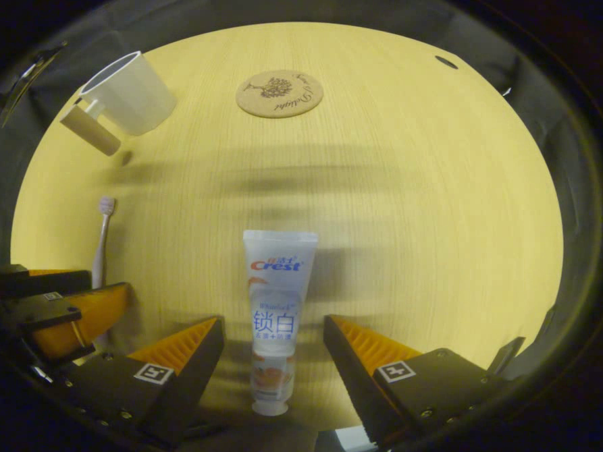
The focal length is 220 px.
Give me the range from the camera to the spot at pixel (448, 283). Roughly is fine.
Approximately 6 inches.
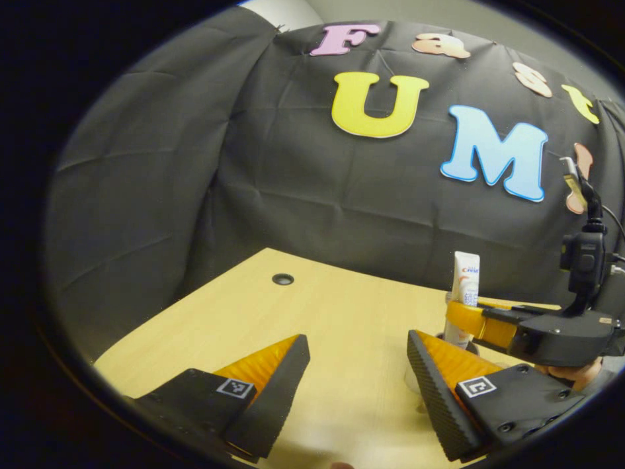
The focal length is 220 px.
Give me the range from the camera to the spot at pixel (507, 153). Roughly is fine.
Approximately 17 inches.
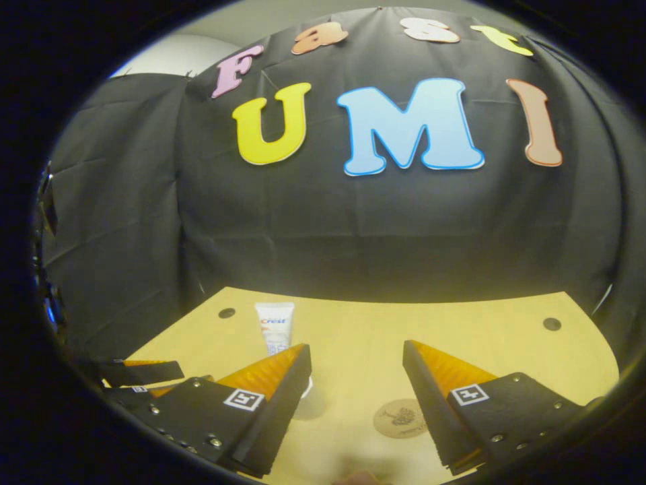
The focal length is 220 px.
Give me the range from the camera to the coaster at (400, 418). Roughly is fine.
Approximately 8 inches.
